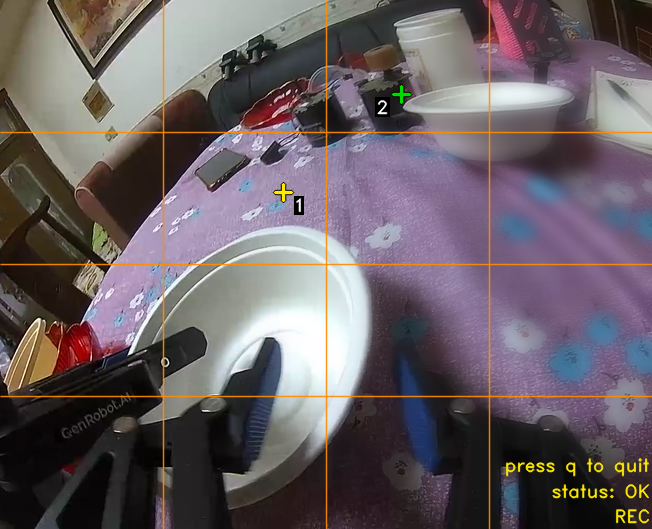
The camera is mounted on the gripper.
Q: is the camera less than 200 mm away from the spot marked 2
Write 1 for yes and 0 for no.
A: 0
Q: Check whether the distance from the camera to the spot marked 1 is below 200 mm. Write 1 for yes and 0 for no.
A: 0
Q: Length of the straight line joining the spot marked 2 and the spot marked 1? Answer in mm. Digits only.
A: 159
